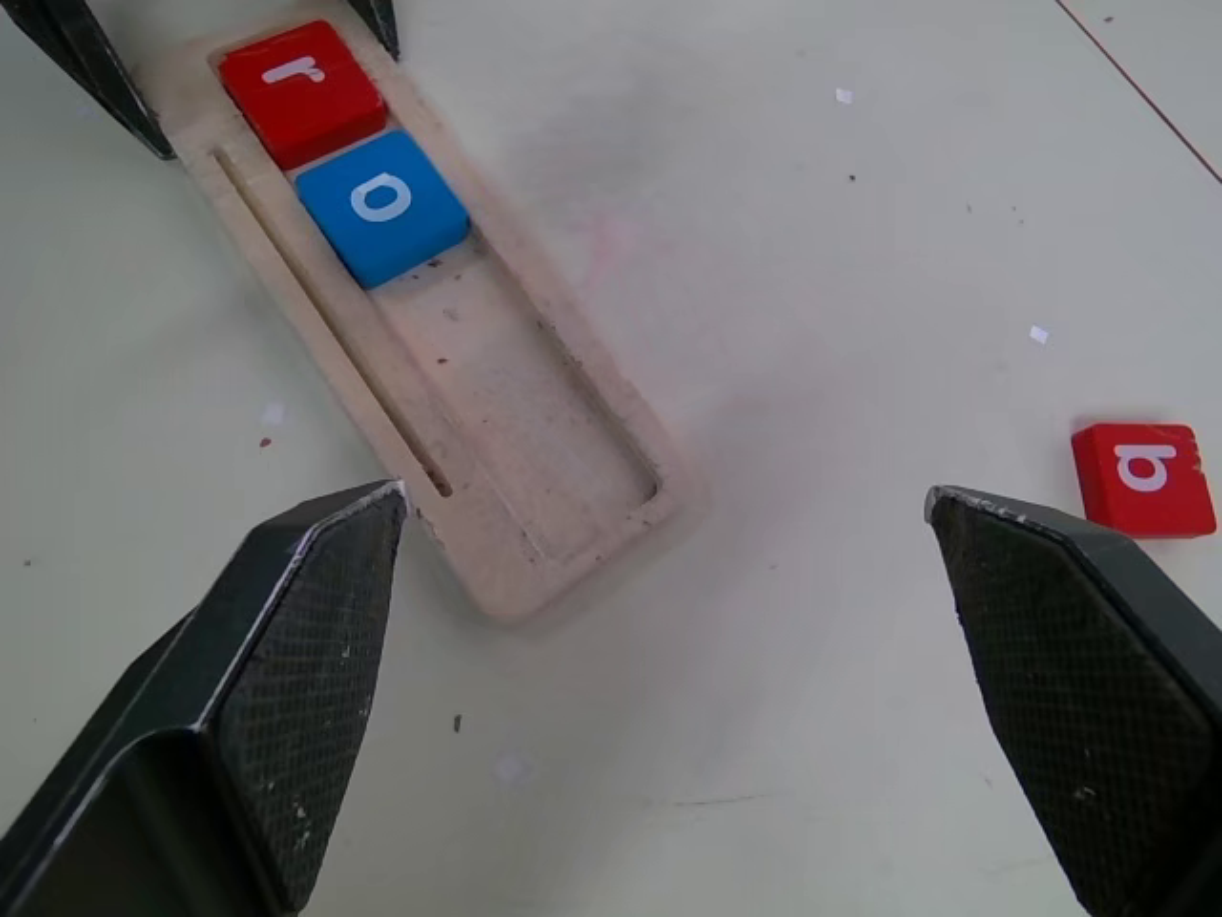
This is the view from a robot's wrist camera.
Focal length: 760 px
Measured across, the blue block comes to 0.03 meters.
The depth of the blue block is 0.18 meters.
